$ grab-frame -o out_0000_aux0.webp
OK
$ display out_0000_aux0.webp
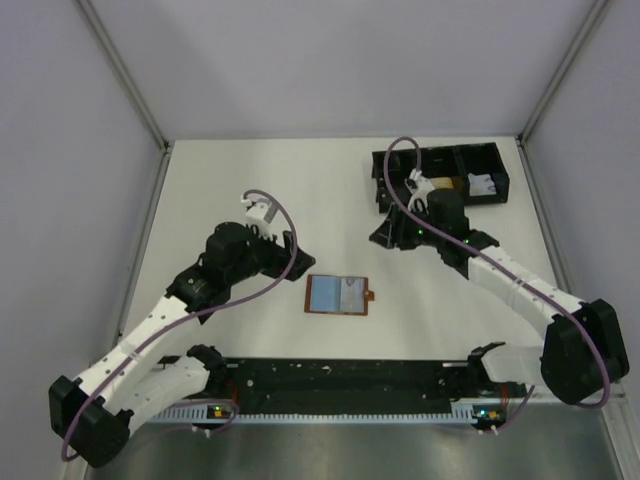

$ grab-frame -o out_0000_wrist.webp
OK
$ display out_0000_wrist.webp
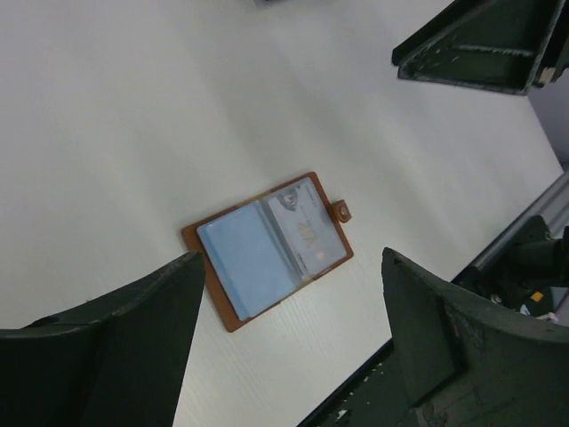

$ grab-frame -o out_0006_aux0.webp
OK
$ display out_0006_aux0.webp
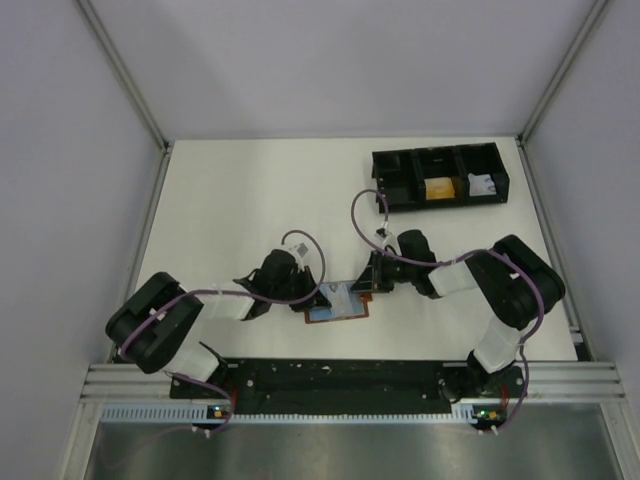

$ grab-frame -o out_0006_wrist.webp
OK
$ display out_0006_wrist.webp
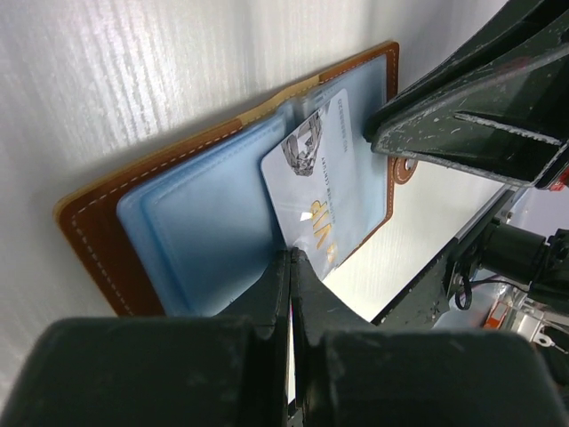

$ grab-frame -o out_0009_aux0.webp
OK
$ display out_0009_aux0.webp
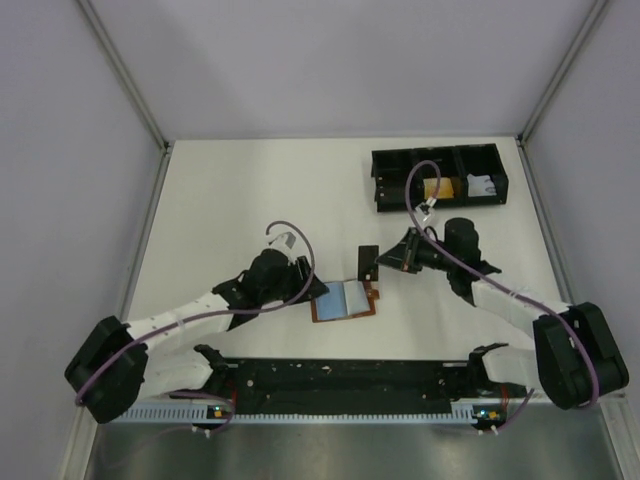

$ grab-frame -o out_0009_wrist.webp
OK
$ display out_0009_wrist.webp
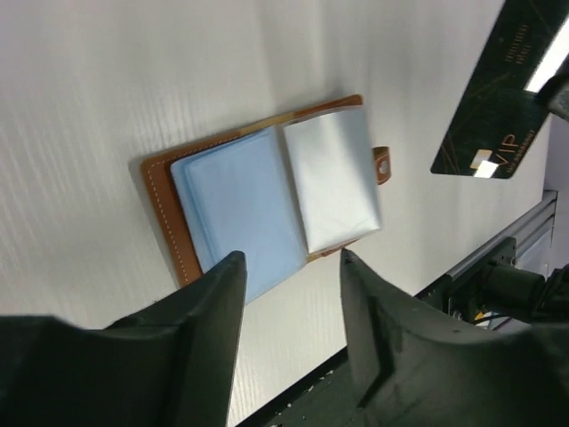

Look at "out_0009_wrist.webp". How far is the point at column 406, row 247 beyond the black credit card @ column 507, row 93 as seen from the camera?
around 6.8 in

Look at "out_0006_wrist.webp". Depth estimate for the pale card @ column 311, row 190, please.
around 5.6 in

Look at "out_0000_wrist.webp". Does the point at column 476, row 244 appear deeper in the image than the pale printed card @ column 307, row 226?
yes

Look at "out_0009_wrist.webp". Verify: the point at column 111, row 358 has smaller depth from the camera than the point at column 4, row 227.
yes

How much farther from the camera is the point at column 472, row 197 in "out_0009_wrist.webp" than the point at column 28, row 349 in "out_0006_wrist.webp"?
12.6 in

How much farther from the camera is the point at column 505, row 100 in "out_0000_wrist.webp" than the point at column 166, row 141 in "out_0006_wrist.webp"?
18.8 in

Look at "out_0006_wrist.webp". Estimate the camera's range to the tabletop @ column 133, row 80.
around 3.4 in

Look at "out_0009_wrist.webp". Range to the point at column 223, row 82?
around 7.4 in

